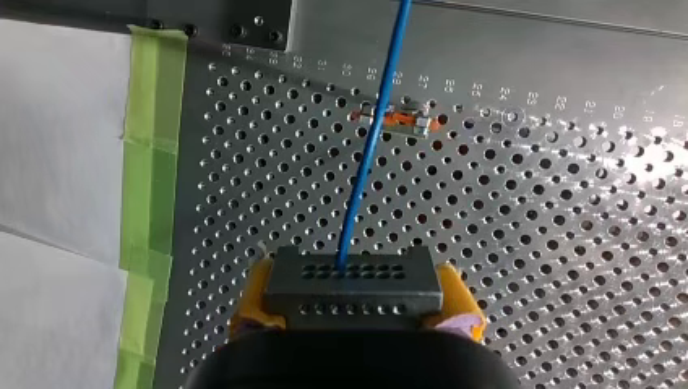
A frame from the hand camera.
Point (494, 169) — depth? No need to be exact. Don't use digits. Thirty-seven centimetres.
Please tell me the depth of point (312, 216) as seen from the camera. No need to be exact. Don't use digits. Forty-one centimetres.
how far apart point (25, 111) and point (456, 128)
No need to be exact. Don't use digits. Thirty-eight centimetres.
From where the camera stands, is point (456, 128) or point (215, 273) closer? Point (456, 128).
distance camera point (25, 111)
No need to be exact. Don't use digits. Forty-four centimetres.
